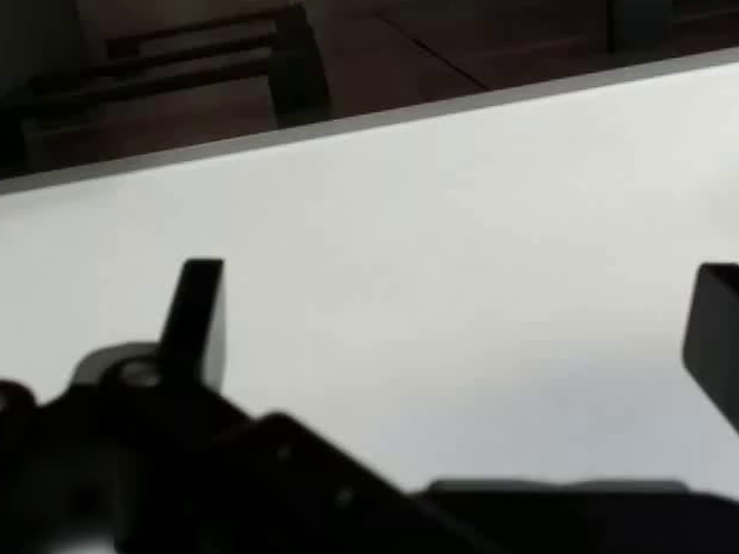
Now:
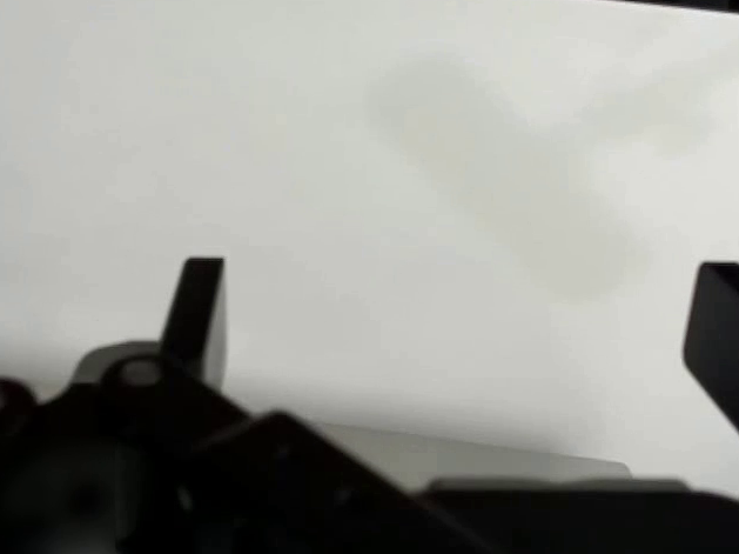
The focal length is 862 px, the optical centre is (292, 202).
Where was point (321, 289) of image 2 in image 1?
[694, 432]
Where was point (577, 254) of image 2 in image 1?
out of view
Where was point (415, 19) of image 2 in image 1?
out of view
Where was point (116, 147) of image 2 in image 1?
[432, 346]
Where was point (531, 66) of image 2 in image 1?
out of view
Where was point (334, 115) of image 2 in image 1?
[674, 241]
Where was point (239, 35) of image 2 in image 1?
[549, 186]
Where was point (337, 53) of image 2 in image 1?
[665, 172]
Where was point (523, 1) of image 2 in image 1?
out of view
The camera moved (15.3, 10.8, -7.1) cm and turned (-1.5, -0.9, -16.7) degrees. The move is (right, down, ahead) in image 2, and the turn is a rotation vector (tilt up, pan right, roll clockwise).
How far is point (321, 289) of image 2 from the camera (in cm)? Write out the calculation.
In image 1: (694, 432)
Lens distortion: small
With the camera's turn undone = (694, 432) rotated by (1.5, 0.9, 16.7) degrees = (627, 517)
Shift in x = 627 - 321 = 306 px
Pixels from centre = 627 - 292 = 335 px
Depth = (focal length × move right - pixels from centre × move ahead) / shift = (862 × 15.3 - 335 × (-7.1)) / 306 = (13188.6 - (-2378.5)) / 306 = 15567.1 / 306 = 50.9 cm
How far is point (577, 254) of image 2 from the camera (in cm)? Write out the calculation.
In image 1: out of view, so can't triangulate
Depth by eye ≈ 49.2 cm
